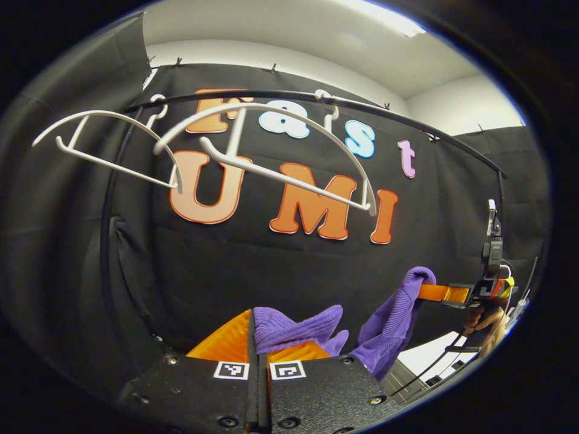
Prompt: Give me the depth of point (113, 210).
1. 1.30 m
2. 0.50 m
3. 0.80 m
Response: 2. 0.50 m

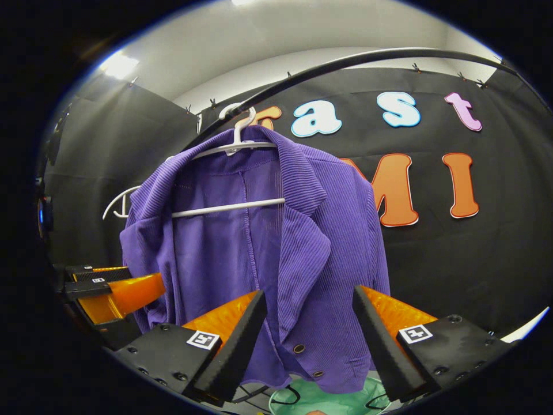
Prompt: Give me the depth of point (382, 178).
1. 1.40 m
2. 0.63 m
3. 0.94 m
Response: 2. 0.63 m

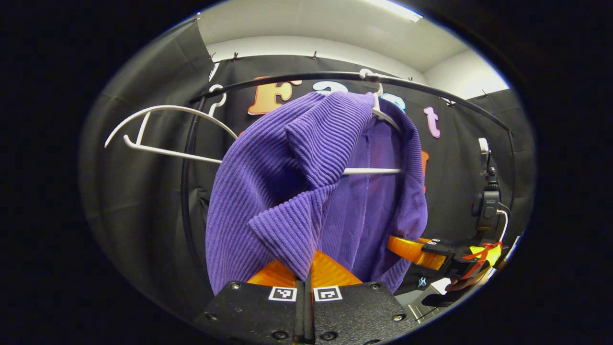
Prompt: Give me the depth of point (267, 68).
1. 0.71 m
2. 1.41 m
Response: 1. 0.71 m

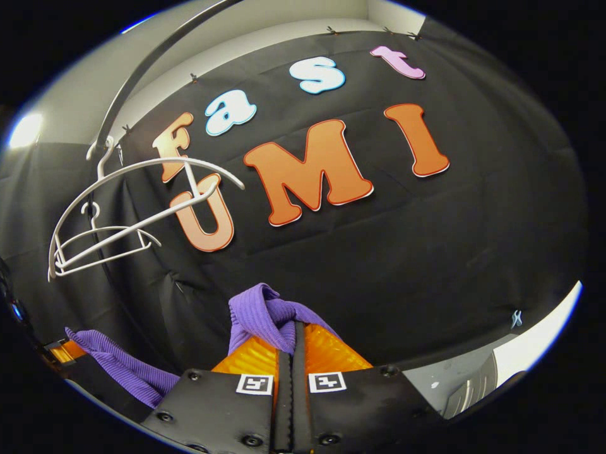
Prompt: Give me the depth of point (319, 162).
1. 0.34 m
2. 0.09 m
3. 0.18 m
4. 0.64 m
Response: 4. 0.64 m

